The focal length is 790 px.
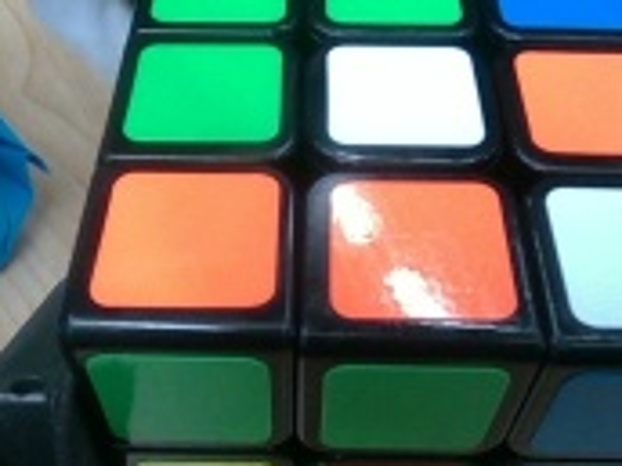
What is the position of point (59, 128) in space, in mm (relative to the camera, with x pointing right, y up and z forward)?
(-84, 35, 263)

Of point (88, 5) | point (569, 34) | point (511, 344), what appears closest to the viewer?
point (511, 344)

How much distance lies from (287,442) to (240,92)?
31 millimetres

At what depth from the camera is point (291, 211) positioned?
6.1 centimetres

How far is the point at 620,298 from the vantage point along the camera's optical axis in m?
0.056

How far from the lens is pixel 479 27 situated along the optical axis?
0.078 meters

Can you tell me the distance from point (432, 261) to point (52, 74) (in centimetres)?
25.5

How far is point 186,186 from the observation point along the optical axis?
0.203ft

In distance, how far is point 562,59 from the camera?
74 millimetres

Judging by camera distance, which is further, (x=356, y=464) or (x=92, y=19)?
(x=92, y=19)

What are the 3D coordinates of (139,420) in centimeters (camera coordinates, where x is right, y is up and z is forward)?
(-1.4, -1.5, 6.1)

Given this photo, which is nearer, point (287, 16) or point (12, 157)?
point (287, 16)

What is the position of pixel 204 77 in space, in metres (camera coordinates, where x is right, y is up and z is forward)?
(-0.010, 0.014, 0.071)

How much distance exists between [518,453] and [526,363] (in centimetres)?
1.4

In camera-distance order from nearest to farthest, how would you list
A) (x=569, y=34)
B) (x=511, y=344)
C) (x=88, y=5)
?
(x=511, y=344) < (x=569, y=34) < (x=88, y=5)

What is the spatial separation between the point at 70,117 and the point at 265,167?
22.0 cm

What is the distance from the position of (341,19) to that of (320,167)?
19mm

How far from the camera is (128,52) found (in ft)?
0.240

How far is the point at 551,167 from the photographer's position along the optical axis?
0.065 metres

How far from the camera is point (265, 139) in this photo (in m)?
0.066

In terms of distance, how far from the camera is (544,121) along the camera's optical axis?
0.224 feet

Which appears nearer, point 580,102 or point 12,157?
point 580,102
